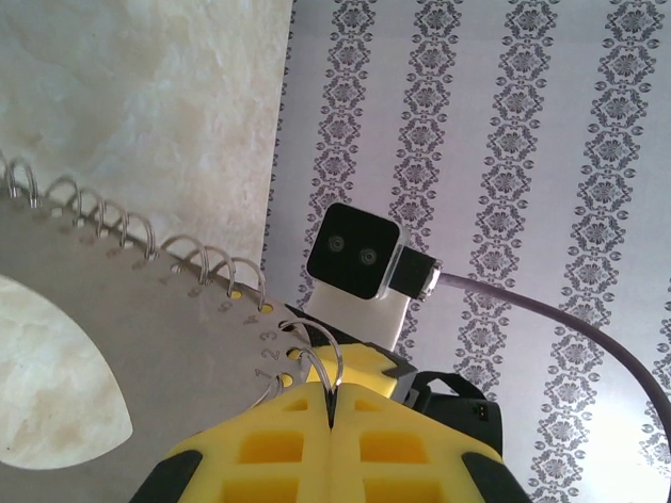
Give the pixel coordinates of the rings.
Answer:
[100, 224]

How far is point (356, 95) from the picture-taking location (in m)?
0.680

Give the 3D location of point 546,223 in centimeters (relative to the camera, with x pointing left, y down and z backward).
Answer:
(-31.2, -4.2, -62.4)

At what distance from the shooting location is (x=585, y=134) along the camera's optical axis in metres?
0.609

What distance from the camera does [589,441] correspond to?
620mm

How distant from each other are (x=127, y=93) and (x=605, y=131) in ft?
2.028

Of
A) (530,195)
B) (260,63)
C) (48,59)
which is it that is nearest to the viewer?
(48,59)

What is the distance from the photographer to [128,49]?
309 mm

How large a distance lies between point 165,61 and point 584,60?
0.574 meters

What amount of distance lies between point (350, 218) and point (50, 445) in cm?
26.8

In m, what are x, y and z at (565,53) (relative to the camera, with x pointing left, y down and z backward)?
(-0.335, -0.287, -0.611)

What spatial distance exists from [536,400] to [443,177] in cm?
36.7

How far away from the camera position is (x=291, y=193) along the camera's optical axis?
2.321 feet

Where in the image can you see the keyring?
(122, 346)

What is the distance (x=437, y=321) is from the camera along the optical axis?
662mm

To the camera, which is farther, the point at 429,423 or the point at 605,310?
the point at 605,310

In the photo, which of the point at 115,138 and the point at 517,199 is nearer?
the point at 115,138

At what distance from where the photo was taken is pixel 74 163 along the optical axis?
0.276 metres

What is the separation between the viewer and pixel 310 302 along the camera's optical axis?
8.94 inches
